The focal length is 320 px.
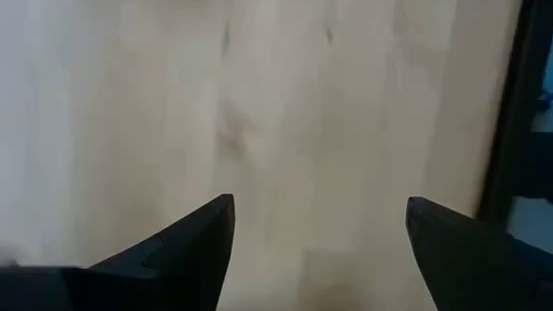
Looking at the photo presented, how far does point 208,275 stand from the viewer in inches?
3.19

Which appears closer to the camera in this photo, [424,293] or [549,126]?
[549,126]

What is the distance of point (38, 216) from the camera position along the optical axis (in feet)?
1.085

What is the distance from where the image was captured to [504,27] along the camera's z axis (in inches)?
9.82

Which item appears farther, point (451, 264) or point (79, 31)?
point (79, 31)

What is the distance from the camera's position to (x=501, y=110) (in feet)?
0.850

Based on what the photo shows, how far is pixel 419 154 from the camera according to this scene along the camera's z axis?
27.3 centimetres

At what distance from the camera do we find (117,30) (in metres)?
0.290

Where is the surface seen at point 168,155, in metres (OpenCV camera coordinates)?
(-0.101, 0.000, 0.302)

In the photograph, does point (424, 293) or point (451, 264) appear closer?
point (451, 264)

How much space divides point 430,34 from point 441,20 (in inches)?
0.52

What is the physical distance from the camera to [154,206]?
1.025ft

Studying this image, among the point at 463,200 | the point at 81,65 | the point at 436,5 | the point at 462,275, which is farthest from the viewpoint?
the point at 81,65

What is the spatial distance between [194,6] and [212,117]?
96 millimetres

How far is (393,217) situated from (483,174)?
0.273ft

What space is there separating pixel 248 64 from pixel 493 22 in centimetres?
20.1

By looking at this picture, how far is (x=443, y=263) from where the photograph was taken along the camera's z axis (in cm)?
8.3

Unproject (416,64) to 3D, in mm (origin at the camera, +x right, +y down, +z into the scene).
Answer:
(115, -75, 262)

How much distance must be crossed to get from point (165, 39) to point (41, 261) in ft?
0.867

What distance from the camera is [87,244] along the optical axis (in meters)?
0.329

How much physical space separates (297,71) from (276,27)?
4.1 cm

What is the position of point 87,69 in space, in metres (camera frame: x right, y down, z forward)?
(-0.175, -0.080, 0.300)

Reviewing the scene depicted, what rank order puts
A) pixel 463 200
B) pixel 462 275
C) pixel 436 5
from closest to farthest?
pixel 462 275, pixel 436 5, pixel 463 200
